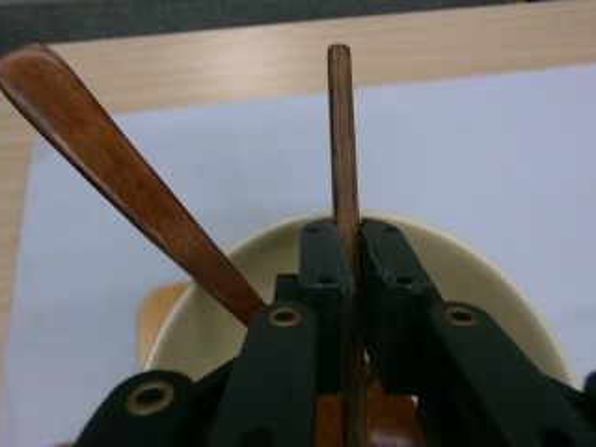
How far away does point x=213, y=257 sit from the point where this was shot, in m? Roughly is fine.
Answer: 0.12 meters
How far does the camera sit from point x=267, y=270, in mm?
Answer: 134 millimeters
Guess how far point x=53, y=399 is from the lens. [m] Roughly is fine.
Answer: 0.17 meters
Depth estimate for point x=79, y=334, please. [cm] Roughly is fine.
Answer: 18 centimeters
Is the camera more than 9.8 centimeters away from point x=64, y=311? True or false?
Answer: true
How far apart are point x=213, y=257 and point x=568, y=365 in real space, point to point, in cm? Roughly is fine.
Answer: 10 centimeters
